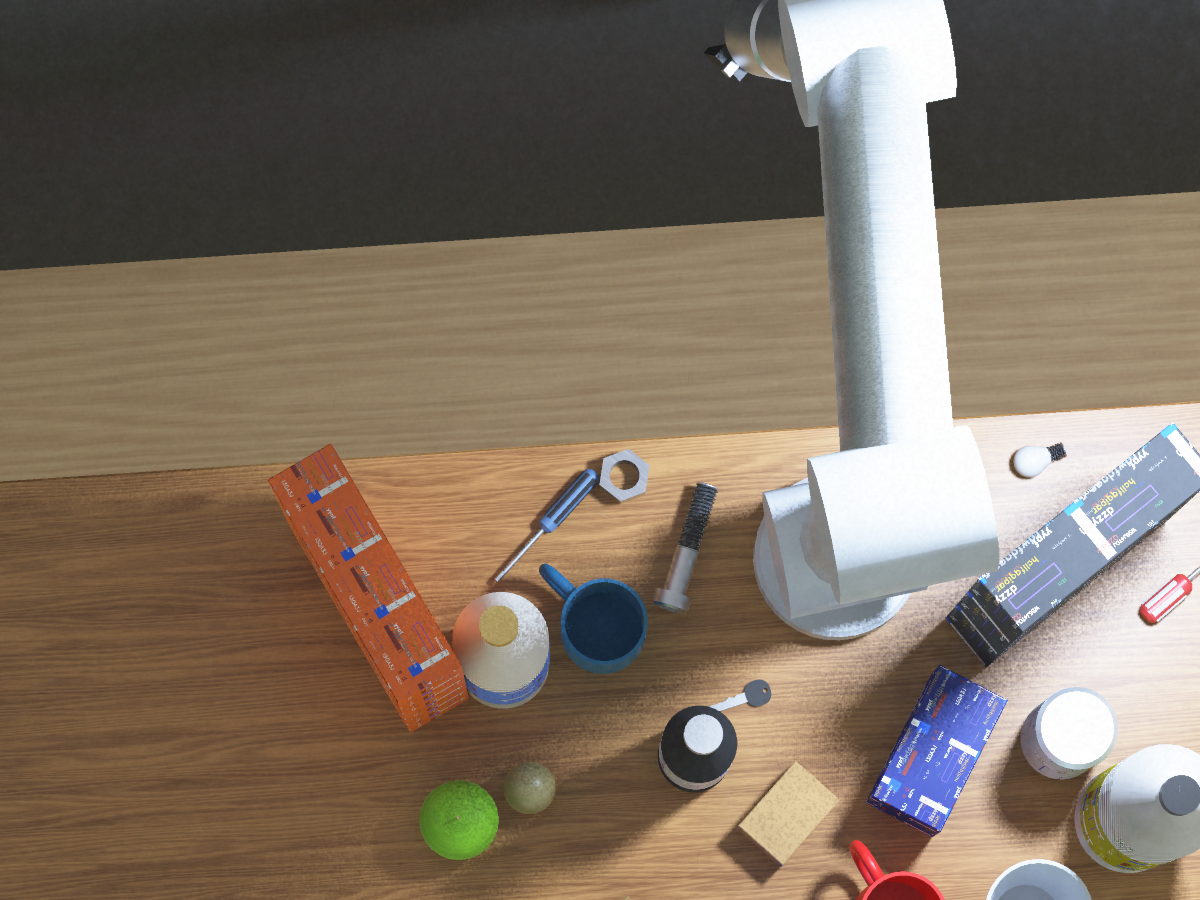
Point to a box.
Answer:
(370,587)

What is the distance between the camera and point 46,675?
11.806 feet

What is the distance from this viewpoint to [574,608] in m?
3.607

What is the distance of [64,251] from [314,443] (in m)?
0.327

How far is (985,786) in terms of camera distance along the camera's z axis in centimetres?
359.3

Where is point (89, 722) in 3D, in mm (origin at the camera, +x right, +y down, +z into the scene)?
(-420, 224, 3593)

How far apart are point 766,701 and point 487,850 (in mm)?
260

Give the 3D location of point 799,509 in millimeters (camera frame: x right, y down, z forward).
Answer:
(158, 47, 3457)

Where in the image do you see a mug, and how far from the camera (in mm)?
(891,881), 3572 mm

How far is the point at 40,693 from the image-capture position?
3.596 meters

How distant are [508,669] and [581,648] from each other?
0.220 m

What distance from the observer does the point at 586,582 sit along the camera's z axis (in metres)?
3.533

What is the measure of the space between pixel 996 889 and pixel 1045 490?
34.7 centimetres

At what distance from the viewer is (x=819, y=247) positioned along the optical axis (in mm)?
4596

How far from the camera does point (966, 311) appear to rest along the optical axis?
4.588 metres

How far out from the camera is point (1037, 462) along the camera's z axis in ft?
11.833

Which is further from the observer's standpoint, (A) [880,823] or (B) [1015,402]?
(B) [1015,402]

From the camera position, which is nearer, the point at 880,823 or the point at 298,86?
the point at 880,823

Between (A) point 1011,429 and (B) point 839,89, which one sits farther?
(A) point 1011,429
